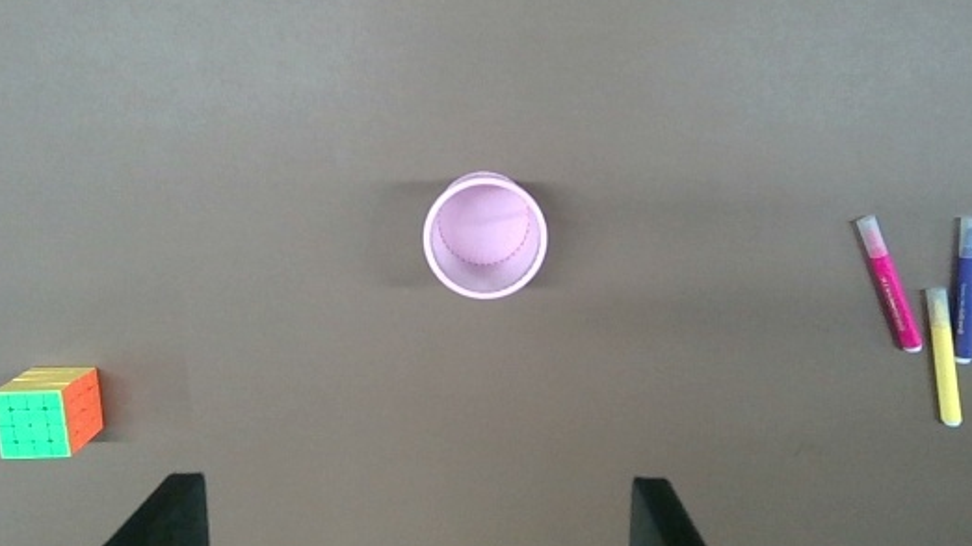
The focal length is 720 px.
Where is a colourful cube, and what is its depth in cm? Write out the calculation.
Location: (47, 415)
Edge pixels: (42, 369), (52, 458)
Size in pixels = sqrt((52 - 42)^2 + (458 - 369)^2) = 90 px
Real size: about 7.9 cm
Depth = focal length * real size / size in pixels = 720 * 7.9 / 90 = 63.2 cm
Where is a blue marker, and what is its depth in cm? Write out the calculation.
Location: (969, 225)
Edge pixels: (963, 363), (970, 218)
Size in pixels = sqrt((970 - 963)^2 + (363 - 218)^2) = 145 px
Real size: about 12.9 cm
Depth = focal length * real size / size in pixels = 720 * 12.9 / 145 = 64.1 cm
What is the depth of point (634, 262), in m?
0.630
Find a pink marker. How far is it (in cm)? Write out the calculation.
Location: (894, 298)
Edge pixels: (865, 216), (913, 352)
Size in pixels = sqrt((913 - 865)^2 + (352 - 216)^2) = 144 px
Real size: about 13.2 cm
Depth = focal length * real size / size in pixels = 720 * 13.2 / 144 = 66.0 cm
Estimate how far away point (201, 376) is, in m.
0.651
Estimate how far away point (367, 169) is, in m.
0.616
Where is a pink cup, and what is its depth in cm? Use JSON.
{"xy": [486, 225], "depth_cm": 62.0}
